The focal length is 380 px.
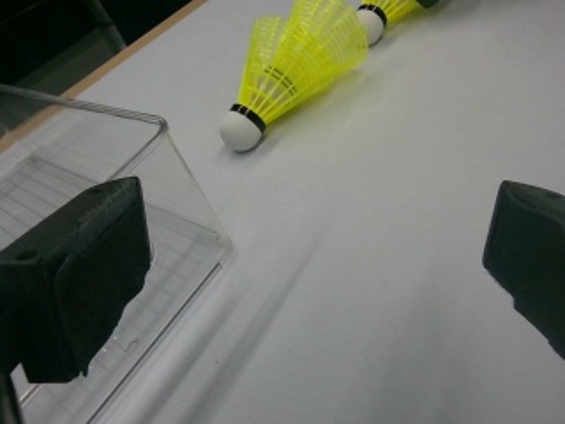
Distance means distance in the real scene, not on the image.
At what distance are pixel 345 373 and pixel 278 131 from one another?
169 mm

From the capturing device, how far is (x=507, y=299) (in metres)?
0.14

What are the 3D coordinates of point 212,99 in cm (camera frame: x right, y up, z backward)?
(-5.9, 9.4, -32.3)

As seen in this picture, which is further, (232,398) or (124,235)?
(232,398)

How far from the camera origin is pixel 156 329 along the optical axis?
177 millimetres

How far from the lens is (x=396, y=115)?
0.24 m

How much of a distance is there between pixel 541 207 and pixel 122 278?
91 millimetres

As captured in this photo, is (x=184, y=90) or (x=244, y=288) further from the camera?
(x=184, y=90)

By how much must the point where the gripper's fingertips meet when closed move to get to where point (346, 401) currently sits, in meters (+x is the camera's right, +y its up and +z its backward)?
(0.011, -0.066, -0.026)

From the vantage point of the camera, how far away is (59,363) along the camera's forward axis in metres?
0.07

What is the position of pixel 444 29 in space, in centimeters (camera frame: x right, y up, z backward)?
(12.7, 14.4, -29.7)

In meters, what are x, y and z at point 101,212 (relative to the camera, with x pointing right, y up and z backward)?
(-0.039, 0.000, -0.083)

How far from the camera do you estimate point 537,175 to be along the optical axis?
18.0cm

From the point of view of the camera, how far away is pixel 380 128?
23.6cm

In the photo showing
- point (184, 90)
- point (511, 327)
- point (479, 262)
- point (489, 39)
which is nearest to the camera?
point (511, 327)

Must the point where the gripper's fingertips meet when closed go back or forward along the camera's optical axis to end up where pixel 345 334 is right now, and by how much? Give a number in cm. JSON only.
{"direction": "forward", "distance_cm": 4.3}

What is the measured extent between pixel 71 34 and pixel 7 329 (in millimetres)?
1926

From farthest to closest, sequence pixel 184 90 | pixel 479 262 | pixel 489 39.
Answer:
pixel 184 90, pixel 489 39, pixel 479 262

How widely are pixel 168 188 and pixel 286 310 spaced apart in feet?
0.24

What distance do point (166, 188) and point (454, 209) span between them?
131mm

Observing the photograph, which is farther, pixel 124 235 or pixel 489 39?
pixel 489 39

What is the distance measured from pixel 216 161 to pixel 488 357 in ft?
0.63

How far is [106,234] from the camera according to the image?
0.272ft

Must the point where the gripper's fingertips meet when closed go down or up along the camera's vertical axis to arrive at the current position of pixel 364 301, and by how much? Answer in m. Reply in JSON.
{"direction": "down", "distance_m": 0.036}

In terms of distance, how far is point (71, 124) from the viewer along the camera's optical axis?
0.21 metres

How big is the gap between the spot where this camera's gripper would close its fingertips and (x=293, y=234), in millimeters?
87

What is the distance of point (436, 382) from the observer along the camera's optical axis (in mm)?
133
